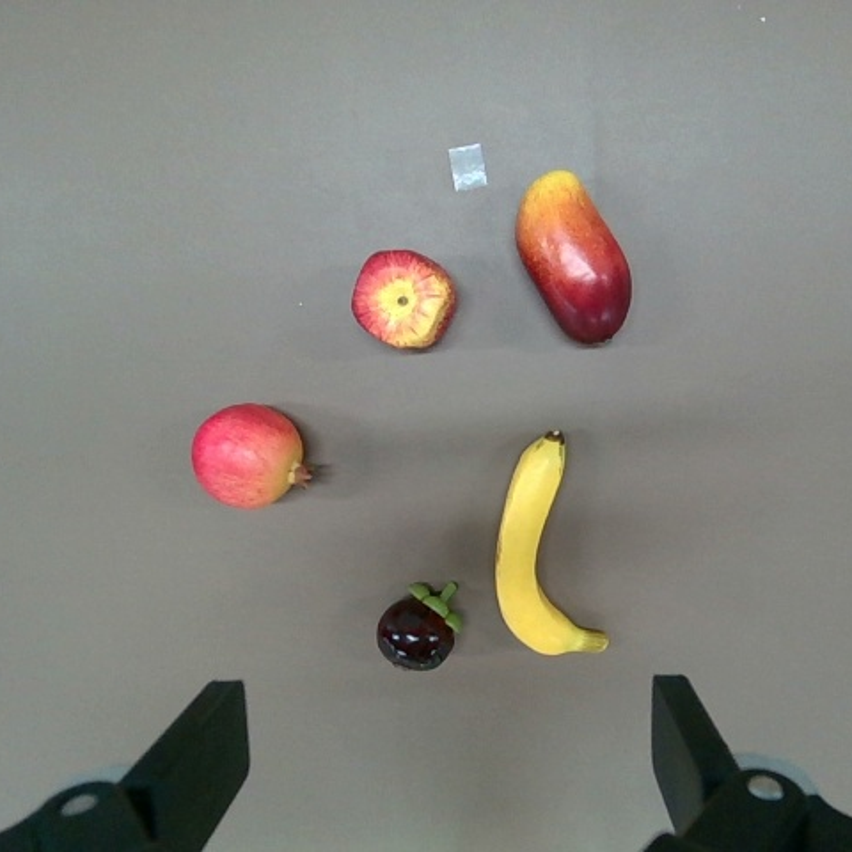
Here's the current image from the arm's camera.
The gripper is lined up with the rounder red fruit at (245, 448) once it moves 17 centimetres to the left and 2 centimetres up.
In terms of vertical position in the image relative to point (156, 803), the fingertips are further up.
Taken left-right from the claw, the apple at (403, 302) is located 5 centimetres to the left.
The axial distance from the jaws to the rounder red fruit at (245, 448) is 32 centimetres.
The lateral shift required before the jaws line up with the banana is 4 centimetres to the right.
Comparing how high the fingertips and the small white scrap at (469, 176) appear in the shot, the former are lower.
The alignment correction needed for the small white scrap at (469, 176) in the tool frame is 1 centimetre to the left and 22 centimetres up.
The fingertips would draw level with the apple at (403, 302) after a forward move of 31 centimetres.
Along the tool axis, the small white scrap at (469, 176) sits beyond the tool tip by 36 centimetres.
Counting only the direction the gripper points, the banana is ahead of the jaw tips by 37 centimetres.
